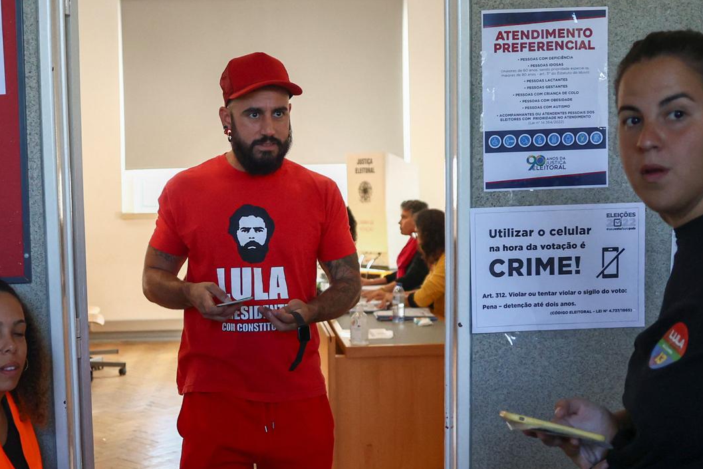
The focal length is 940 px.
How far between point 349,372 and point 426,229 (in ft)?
5.53

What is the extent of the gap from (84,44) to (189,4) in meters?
1.01

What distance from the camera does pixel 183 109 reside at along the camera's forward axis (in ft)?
28.1

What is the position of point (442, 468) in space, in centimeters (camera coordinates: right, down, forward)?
(43, 112, 448)

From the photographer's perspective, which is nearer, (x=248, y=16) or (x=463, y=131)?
(x=463, y=131)

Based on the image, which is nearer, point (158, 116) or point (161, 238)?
point (161, 238)

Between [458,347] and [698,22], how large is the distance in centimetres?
96

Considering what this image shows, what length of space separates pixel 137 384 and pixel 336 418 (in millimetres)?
3034

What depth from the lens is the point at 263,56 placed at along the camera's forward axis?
2480 mm

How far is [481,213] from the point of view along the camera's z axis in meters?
2.32

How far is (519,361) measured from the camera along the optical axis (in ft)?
7.71

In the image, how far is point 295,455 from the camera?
240 cm

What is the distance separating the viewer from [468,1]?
90.3 inches

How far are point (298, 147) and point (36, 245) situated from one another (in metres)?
6.51

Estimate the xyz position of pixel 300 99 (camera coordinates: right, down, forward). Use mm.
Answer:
(-469, -1223, 8600)

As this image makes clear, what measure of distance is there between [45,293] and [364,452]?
8.08 ft

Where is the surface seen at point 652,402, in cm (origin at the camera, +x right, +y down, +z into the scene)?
(38, 22, 124)

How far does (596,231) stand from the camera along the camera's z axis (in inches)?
92.9

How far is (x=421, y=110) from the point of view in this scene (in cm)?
883

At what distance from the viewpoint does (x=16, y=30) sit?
219cm
